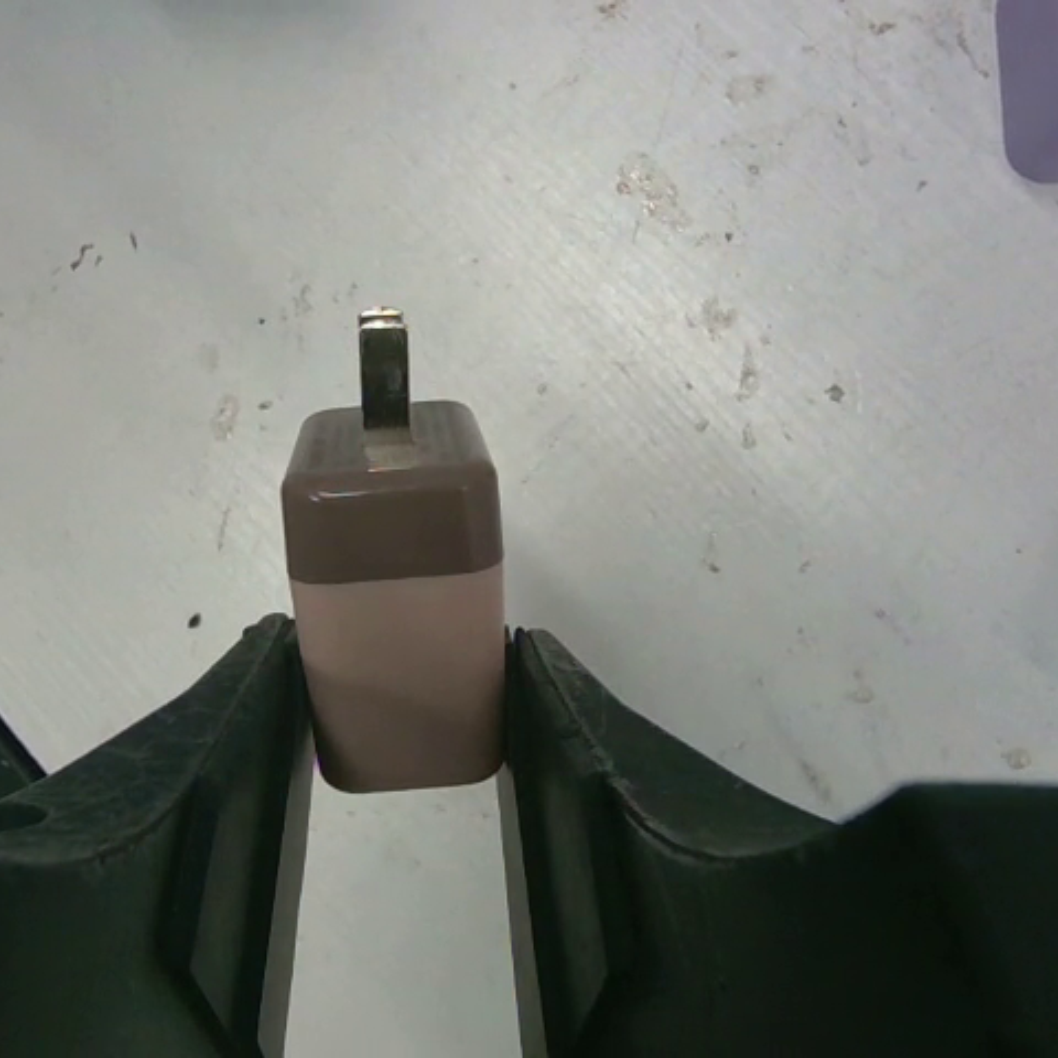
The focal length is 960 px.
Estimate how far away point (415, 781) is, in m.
0.128
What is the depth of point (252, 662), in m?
0.121
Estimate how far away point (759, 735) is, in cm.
23.0
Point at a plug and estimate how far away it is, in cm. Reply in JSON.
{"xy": [389, 483], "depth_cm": 11.3}
